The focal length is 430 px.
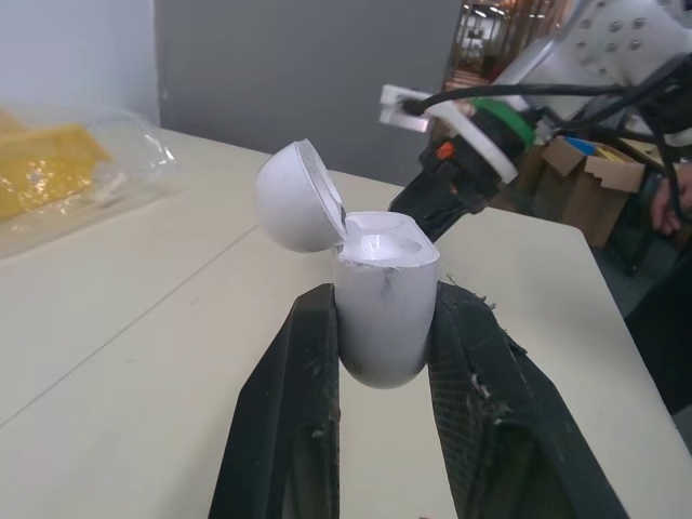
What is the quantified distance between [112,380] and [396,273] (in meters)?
0.251

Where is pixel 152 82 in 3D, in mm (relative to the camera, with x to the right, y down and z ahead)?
(-352, -319, 776)

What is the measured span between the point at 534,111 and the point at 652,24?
72 mm

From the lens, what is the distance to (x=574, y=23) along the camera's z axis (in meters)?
0.254

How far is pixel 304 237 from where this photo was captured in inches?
3.25

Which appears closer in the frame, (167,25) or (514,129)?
(514,129)

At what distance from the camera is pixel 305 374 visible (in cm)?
6.5

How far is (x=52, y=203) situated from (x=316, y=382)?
43.2cm

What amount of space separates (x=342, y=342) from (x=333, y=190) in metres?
0.030

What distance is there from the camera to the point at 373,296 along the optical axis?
0.075m

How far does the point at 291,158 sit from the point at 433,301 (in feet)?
0.123

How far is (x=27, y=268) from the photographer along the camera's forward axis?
1.128ft

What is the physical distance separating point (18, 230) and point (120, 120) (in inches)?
7.00

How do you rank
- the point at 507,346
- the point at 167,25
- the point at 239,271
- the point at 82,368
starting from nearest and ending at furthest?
the point at 507,346 → the point at 82,368 → the point at 239,271 → the point at 167,25

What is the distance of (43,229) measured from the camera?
0.381m

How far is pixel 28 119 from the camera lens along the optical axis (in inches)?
17.76

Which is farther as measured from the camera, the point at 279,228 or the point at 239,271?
the point at 239,271

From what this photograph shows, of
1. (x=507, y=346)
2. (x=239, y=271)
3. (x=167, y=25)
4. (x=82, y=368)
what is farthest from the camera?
(x=167, y=25)

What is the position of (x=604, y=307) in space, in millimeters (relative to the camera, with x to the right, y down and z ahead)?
(257, 50, 415)

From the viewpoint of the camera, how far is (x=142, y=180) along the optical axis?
45.4 cm

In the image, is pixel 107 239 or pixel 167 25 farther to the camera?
pixel 167 25

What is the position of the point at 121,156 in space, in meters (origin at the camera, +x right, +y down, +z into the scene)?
(-0.242, -0.109, 0.459)

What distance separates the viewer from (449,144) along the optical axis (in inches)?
11.34
